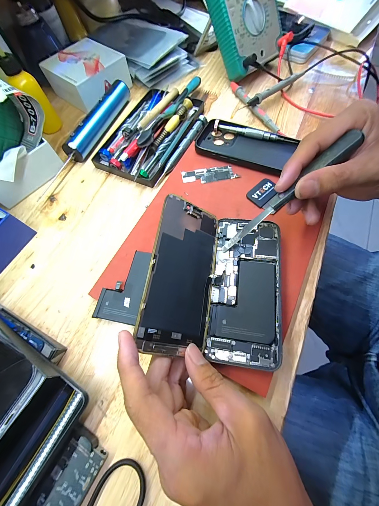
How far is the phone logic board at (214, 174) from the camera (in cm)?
27.2
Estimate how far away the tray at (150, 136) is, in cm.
30.5
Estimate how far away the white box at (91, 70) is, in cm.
34.9
